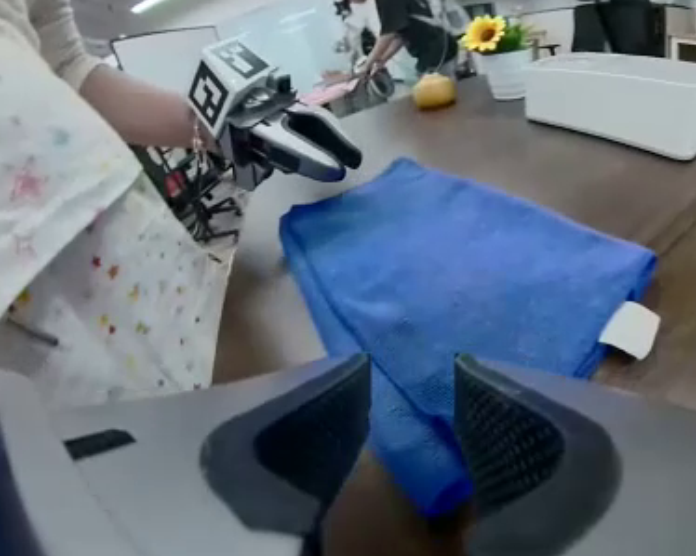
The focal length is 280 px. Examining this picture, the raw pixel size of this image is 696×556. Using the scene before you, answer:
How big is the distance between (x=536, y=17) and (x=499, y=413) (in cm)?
370.2

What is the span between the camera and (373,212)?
0.944ft

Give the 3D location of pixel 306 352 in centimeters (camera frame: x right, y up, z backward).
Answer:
(-2.9, -5.1, -19.8)

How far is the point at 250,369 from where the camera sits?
8.15 inches

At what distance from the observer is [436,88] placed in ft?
1.695

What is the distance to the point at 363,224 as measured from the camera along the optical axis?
0.280 metres

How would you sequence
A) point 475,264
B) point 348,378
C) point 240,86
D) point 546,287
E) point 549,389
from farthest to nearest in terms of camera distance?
point 240,86 > point 475,264 > point 546,287 > point 348,378 > point 549,389

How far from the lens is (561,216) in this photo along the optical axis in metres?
0.177

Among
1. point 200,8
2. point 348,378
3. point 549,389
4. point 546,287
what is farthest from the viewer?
point 200,8

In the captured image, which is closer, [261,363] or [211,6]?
[261,363]

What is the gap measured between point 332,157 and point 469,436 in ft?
0.841

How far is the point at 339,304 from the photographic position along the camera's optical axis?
215 mm

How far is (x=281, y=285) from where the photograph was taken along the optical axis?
0.264 meters

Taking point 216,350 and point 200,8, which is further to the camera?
point 200,8

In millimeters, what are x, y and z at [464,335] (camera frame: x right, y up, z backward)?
(66, -35, -156)

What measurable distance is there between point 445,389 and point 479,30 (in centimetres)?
62.4

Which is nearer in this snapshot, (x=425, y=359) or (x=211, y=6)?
(x=425, y=359)

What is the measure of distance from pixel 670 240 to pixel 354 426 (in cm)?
23.7

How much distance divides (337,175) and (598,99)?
0.332 metres

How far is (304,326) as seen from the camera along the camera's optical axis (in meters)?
0.216

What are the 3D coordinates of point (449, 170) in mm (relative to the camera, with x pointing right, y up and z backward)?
(120, 129, -305)

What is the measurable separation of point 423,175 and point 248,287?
0.226 m

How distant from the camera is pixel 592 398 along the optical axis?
0.193 feet
